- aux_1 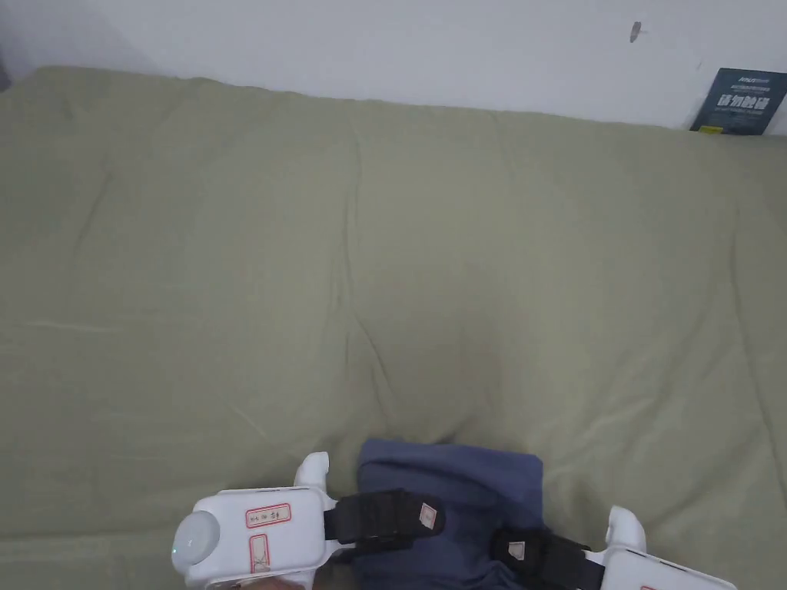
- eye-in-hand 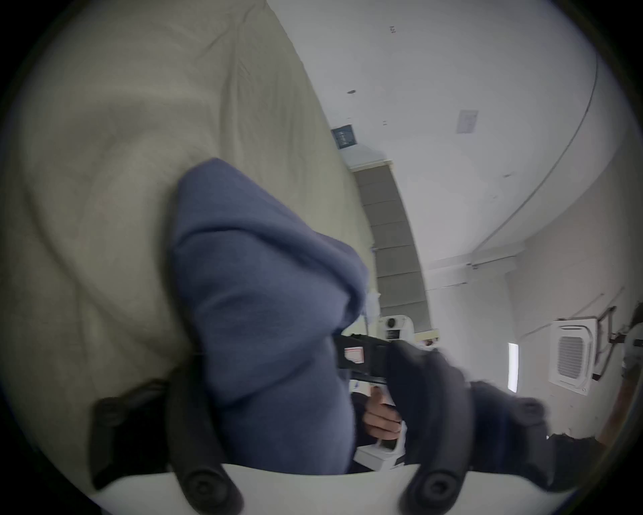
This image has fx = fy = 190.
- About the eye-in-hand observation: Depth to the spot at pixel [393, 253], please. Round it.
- 40 in.
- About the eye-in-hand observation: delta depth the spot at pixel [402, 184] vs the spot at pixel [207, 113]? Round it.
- 58 in.
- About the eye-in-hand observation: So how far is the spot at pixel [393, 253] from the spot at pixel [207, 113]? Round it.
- 41 in.
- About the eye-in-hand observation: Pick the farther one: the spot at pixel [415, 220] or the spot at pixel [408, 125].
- The spot at pixel [415, 220].
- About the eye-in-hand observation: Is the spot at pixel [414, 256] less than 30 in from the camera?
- No.
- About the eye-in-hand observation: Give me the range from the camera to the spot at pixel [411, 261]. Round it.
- 38 in.
